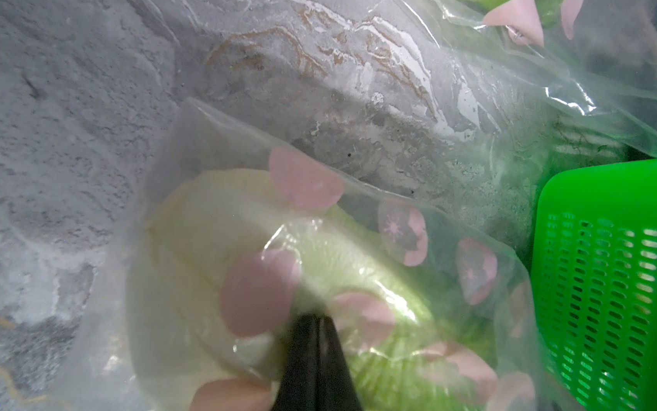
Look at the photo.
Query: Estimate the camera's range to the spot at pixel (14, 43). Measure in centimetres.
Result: 9.1 cm
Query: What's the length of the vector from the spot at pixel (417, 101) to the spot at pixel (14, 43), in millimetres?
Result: 204 mm
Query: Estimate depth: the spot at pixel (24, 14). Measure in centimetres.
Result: 9.1 cm
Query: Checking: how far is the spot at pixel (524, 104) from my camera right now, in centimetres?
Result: 23.4 cm
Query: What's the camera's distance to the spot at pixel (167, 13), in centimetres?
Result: 11.0 cm
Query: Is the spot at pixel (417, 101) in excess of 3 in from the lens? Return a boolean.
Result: True
